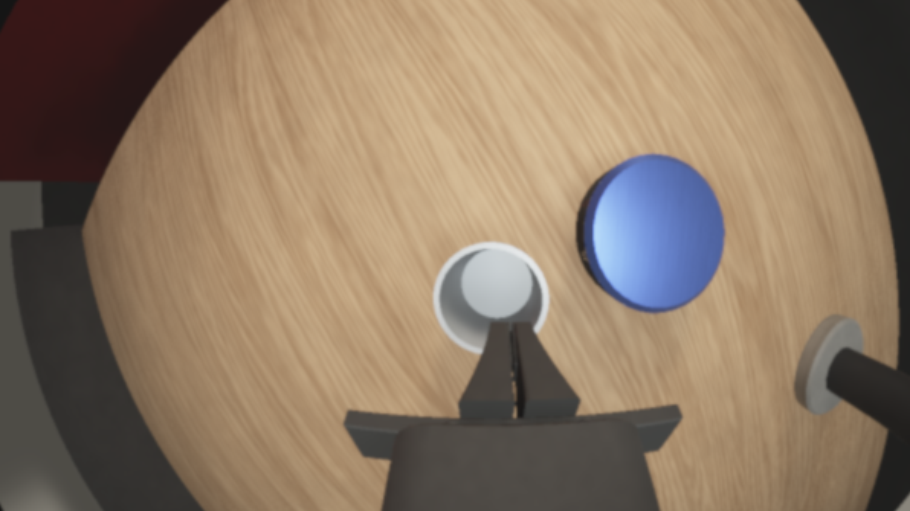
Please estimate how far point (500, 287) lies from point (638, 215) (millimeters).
86 millimeters
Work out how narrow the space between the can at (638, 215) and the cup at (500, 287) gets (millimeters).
26 millimeters
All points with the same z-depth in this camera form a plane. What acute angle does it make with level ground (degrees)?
11 deg
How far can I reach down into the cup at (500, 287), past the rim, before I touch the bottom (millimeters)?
46 millimeters
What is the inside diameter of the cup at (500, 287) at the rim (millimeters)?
46 millimeters
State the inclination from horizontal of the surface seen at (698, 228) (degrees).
0 deg
